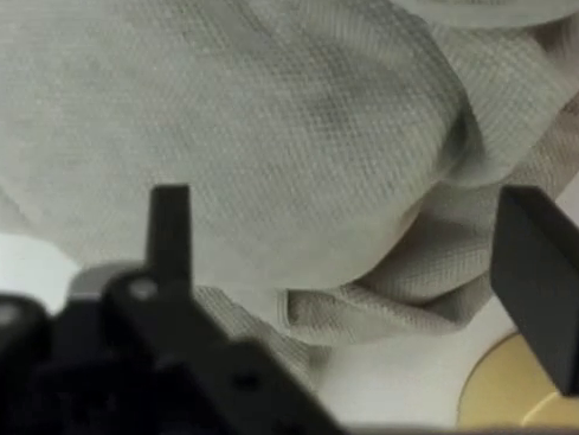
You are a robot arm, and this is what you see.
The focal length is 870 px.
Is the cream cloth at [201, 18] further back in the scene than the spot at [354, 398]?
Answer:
No
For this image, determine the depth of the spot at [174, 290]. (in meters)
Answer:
About 0.124 meters from the camera.
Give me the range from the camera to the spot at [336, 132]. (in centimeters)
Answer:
It's roughly 23.0 centimeters from the lens.
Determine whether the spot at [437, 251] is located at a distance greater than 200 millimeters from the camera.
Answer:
Yes
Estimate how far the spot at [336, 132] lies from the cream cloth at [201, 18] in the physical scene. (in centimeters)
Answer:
Roughly 4.6 centimeters in a straight line.
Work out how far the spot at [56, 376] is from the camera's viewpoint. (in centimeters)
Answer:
Close to 11.2 centimeters.
